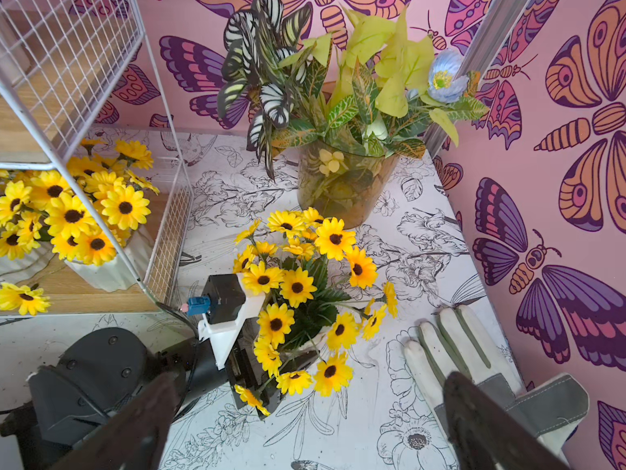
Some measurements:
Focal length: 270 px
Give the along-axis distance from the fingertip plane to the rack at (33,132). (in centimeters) 9.7 centimeters
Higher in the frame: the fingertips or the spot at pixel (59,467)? the fingertips
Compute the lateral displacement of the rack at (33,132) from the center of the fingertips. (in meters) 0.157 meters left
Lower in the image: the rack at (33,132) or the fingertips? the fingertips
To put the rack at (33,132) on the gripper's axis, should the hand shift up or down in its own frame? up
